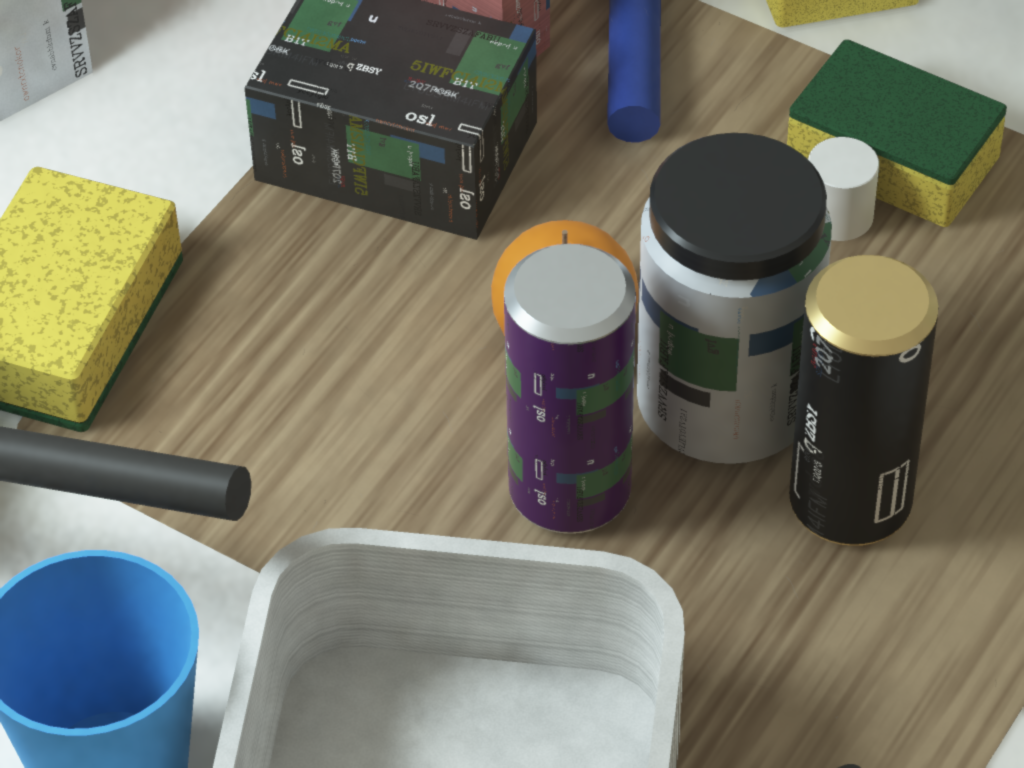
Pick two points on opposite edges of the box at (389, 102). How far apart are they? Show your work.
Actual size ≈ 13.5 cm
Endpoints: (256, 67), (527, 140)
Apparent size = √((527 − 256)² + (140 − 67)²) = 281 px
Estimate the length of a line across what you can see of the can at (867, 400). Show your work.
Actual size ≈ 5.2 cm
Endpoints: (797, 394), (925, 406)
Apparent size = √((925 − 797)² + (406 − 394)²) = 129 px
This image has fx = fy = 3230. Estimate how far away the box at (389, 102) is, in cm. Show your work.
Depth = focal length × actual size ÷ apparent size = 3230 × 13.5 ÷ 281 = 155.2 cm
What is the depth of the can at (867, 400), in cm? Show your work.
Depth = focal length × actual size ÷ apparent size = 3230 × 5.2 ÷ 129 = 130.2 cm
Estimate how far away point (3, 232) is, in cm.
144.8
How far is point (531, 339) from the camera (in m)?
1.289
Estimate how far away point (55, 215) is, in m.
1.454
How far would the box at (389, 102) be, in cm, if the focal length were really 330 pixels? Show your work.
Depth = focal length × actual size ÷ apparent size = 330 × 13.5 ÷ 281 = 15.9 cm
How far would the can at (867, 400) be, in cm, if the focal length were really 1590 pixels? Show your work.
Depth = focal length × actual size ÷ apparent size = 1590 × 5.2 ÷ 129 = 64.1 cm
